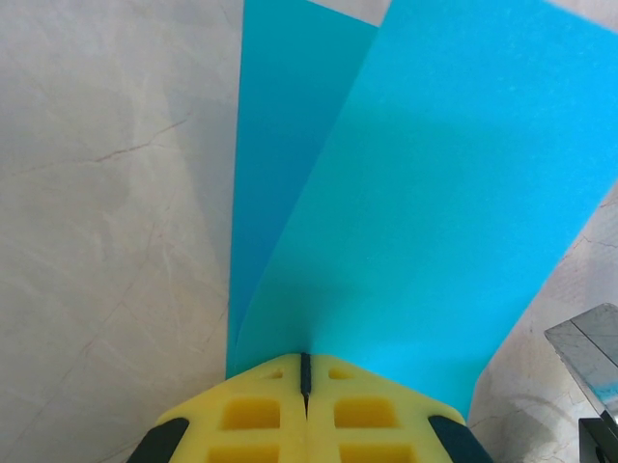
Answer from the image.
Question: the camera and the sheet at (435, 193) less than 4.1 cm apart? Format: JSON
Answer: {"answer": false}

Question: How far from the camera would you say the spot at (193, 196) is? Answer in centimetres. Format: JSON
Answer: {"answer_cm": 7.2}

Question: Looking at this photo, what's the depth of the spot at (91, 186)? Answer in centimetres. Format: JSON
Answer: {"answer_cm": 6.3}

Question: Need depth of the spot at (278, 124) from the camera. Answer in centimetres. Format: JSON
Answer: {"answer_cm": 7.9}

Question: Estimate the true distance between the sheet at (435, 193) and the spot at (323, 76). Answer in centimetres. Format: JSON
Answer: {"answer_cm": 4.5}

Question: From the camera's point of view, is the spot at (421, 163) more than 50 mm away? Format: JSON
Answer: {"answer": true}

